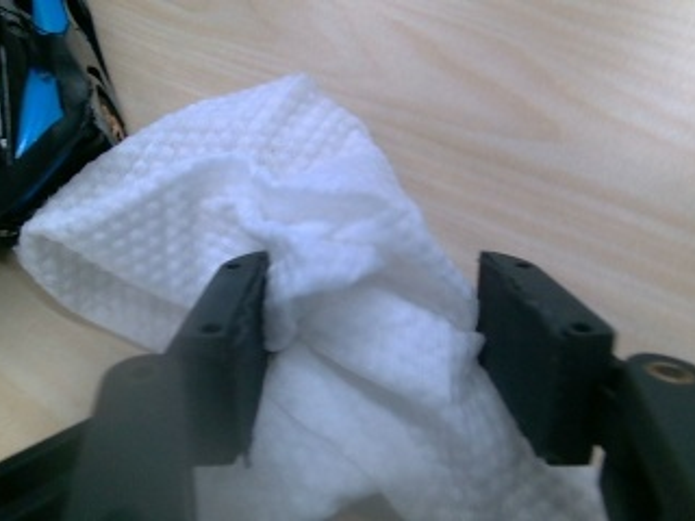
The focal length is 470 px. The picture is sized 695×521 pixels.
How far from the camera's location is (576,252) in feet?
0.397

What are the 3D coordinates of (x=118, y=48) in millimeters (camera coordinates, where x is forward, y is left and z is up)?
(157, 78, 72)

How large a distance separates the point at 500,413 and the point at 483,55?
4.51 inches

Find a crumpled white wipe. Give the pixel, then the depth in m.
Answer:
(307, 272), 0.085 m

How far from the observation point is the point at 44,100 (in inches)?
4.32

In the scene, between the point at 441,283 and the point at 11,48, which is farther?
the point at 11,48

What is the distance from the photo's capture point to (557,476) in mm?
82

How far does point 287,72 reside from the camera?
15.0 cm

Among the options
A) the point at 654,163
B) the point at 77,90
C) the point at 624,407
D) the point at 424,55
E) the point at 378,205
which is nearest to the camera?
the point at 624,407

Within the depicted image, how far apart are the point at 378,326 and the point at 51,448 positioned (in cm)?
5.3

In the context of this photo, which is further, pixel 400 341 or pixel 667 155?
pixel 667 155

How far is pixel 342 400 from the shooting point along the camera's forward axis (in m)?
0.088

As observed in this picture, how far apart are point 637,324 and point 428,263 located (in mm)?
61

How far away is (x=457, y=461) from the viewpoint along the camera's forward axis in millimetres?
82

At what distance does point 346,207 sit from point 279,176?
1.7 centimetres

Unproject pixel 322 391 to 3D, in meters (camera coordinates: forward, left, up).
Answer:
(0.088, 0.005, -0.025)

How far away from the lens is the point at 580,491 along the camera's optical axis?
0.081 metres

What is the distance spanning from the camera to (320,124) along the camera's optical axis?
4.00 inches
